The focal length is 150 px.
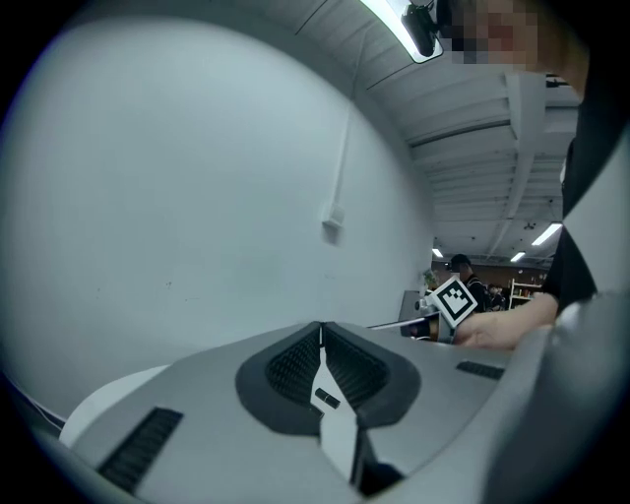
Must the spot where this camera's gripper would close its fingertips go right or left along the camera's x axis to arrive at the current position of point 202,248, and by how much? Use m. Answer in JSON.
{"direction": "left", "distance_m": 0.341}

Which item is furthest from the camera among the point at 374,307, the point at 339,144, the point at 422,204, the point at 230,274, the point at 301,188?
the point at 422,204

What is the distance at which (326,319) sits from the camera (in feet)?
2.149

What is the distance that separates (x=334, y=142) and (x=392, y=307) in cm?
121.3

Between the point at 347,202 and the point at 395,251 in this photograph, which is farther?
the point at 395,251

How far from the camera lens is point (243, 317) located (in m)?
0.440

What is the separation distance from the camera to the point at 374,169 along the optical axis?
2.860ft

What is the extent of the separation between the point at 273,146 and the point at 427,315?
0.663 metres

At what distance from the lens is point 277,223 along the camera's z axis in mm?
507

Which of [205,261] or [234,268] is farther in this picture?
[234,268]

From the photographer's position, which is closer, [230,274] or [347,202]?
[230,274]

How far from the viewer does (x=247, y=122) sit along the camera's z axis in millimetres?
406

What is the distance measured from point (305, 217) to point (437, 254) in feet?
19.505

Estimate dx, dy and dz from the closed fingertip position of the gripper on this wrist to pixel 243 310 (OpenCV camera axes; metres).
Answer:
(-0.251, 0.143, 0.331)

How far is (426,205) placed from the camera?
5.538ft

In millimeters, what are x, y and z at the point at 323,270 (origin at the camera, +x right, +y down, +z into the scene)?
(25, 84, 637)

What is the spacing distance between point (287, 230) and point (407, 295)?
124.2 centimetres

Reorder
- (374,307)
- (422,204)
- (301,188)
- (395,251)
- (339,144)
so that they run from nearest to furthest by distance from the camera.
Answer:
(301,188) → (339,144) → (374,307) → (395,251) → (422,204)

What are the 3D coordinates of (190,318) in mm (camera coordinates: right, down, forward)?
(-377, 201, 340)

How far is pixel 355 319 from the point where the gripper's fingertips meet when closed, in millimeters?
788

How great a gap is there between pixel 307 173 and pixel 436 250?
5.755 meters

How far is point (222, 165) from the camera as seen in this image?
1.257 ft

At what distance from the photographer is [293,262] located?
21.71 inches

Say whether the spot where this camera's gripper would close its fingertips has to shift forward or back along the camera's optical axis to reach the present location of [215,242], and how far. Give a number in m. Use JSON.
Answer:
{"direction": "forward", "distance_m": 0.279}

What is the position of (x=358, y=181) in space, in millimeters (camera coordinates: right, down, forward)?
(230, -389, 772)

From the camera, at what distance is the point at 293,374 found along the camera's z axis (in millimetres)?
74

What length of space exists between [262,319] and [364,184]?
2.791 ft
